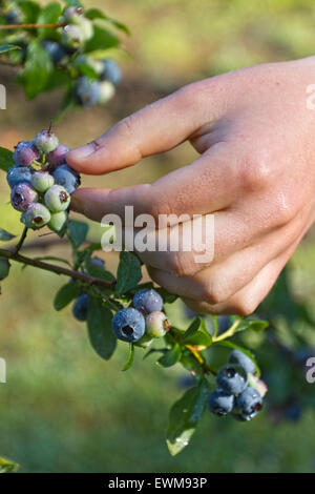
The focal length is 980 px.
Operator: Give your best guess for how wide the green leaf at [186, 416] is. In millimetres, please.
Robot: 13 mm.
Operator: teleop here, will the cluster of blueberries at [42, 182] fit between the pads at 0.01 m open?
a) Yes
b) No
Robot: b) No
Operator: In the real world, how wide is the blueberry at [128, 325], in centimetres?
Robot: 1.3 cm.
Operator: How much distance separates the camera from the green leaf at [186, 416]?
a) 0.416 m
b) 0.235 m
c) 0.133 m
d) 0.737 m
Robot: a) 0.416 m
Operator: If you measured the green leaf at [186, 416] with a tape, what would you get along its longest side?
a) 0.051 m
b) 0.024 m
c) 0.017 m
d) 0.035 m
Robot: d) 0.035 m
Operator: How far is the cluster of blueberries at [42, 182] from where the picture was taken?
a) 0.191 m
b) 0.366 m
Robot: b) 0.366 m
